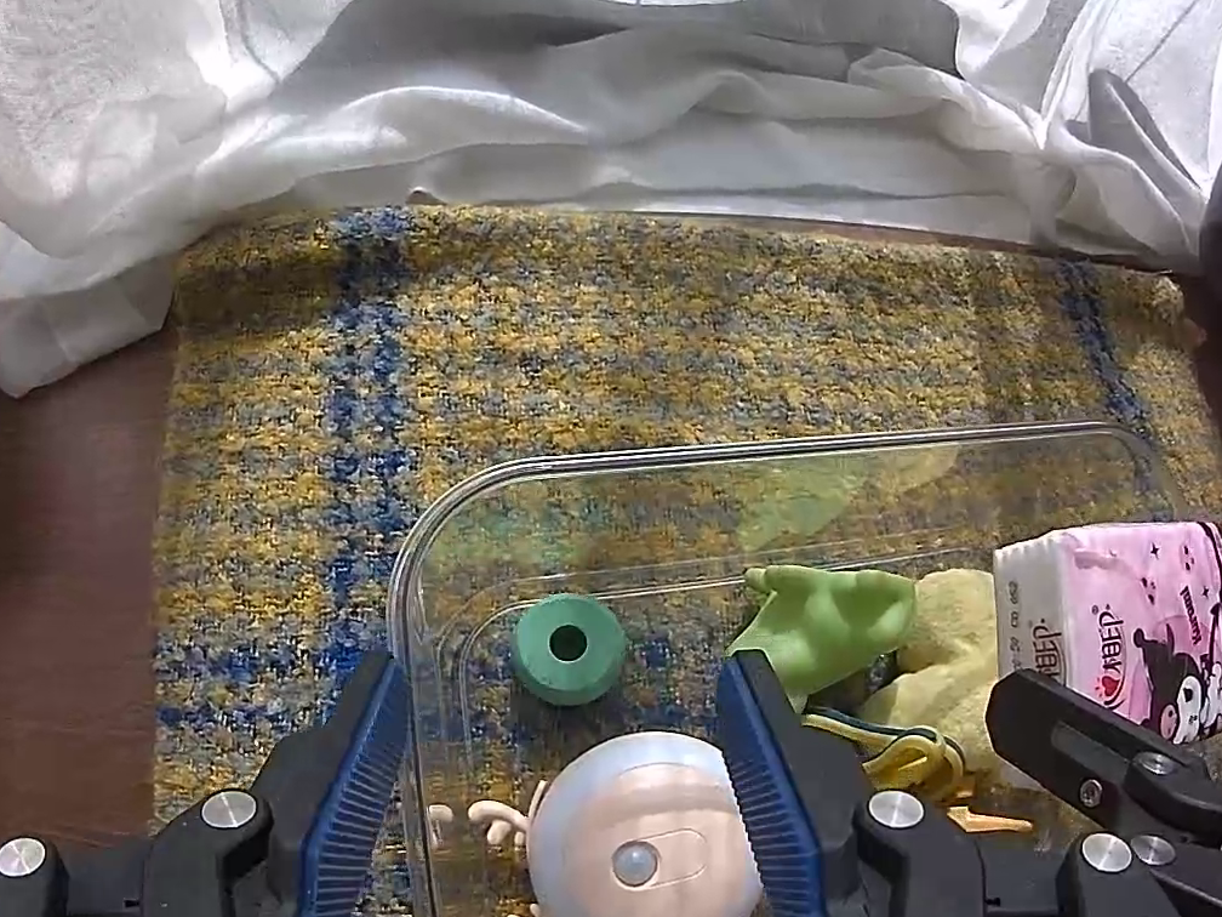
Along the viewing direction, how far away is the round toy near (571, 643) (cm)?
21.5 centimetres
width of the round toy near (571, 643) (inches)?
1.3 inches
